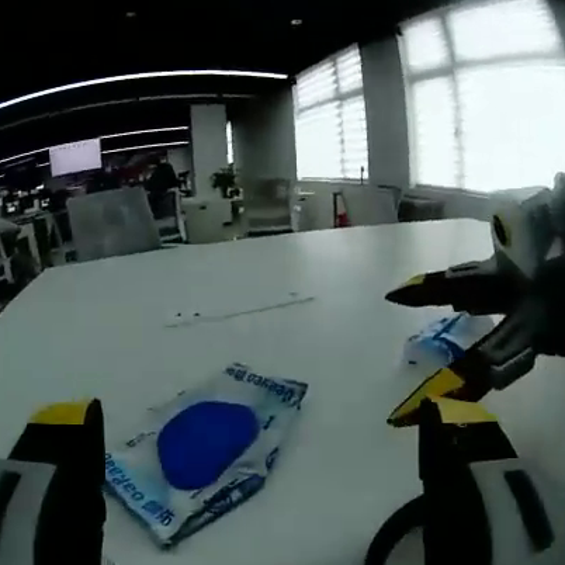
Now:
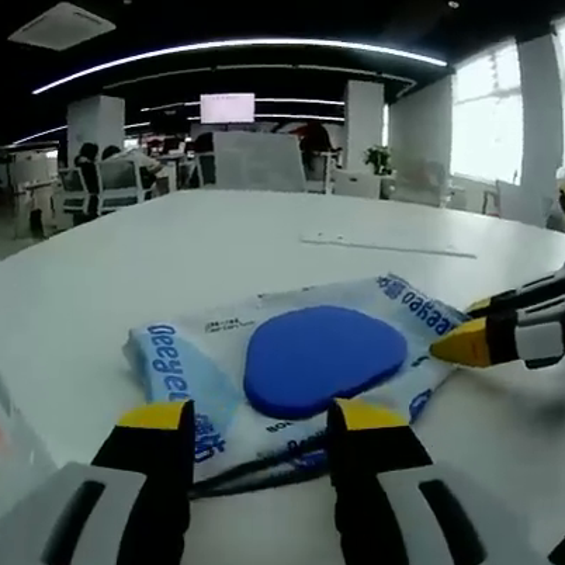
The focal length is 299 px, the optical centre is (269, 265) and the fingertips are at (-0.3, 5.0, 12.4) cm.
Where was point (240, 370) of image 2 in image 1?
[159, 467]
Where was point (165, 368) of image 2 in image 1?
[120, 481]
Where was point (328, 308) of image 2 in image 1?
[199, 404]
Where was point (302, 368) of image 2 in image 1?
[195, 455]
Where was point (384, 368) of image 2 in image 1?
[245, 441]
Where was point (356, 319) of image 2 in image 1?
[219, 408]
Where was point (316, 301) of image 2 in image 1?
[190, 401]
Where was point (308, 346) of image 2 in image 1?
[194, 439]
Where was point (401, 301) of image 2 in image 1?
[247, 381]
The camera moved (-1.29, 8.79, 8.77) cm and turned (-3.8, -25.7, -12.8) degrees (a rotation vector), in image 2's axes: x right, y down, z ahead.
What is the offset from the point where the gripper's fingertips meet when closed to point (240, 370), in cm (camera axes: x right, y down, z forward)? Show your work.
Match in image 1: (159, 467)
Lens distortion: too large to triangulate
Estimated depth ≈ 15.3 cm
Right of the camera ≈ -1.6 cm
Down from the camera ≈ 5.6 cm
From the fingertips = (right, down, depth) - fingertips = (-1.6, 5.6, 15.3) - (-0.3, 5.0, 12.4) = (-1.3, 0.6, 2.9) cm
Between the fingers? no
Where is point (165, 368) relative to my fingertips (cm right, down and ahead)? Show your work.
Match in image 1: (120, 481)
Lens distortion: too large to triangulate
Estimated depth ≈ 13.6 cm
Right of the camera ≈ -5.2 cm
Down from the camera ≈ 5.1 cm
From the fingertips = (right, down, depth) - fingertips = (-5.2, 5.1, 13.6) - (-0.3, 5.0, 12.4) = (-4.9, 0.1, 1.2) cm
Between the fingers? maybe
